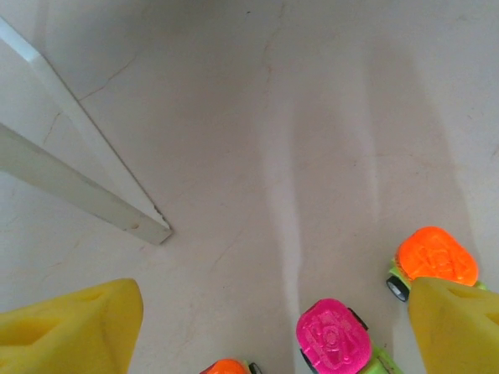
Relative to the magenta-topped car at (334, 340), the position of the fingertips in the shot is higher.
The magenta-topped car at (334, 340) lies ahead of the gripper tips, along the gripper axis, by 19 millimeters.
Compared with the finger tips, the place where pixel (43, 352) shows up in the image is lower.
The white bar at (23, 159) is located 85 millimeters from the end effector's fingertips.
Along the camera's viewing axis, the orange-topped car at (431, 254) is 135 millimeters out.
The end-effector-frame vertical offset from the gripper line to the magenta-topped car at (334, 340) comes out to 44 millimeters down.
